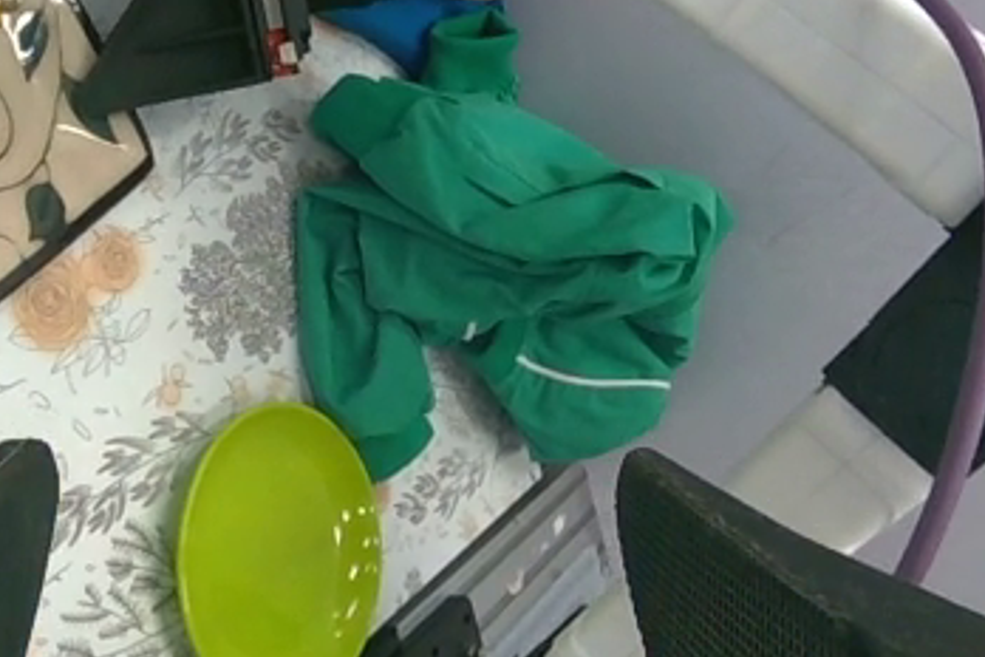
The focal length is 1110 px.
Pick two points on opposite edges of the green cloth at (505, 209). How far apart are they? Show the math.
True size: about 29.0 cm
Opposite edges: (484, 15), (532, 458)
Apparent size = sqrt((532 - 484)^2 + (458 - 15)^2) = 446 px
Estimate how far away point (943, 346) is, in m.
0.379
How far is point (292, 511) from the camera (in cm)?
56.8
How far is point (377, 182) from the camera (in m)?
0.594
